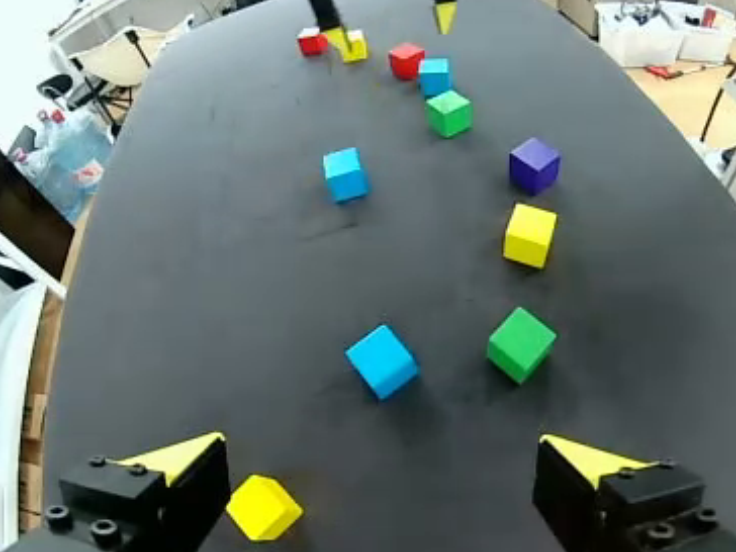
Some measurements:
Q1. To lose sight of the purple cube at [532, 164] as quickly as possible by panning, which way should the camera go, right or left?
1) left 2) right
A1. 1

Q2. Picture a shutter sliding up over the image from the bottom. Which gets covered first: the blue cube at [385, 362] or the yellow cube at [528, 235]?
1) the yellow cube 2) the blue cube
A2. 2

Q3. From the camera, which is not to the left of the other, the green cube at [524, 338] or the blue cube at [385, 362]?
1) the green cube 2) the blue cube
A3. 1

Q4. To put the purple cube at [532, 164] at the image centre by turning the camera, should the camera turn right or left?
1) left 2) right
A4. 2

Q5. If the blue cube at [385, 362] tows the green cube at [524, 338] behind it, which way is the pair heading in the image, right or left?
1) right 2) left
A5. 2

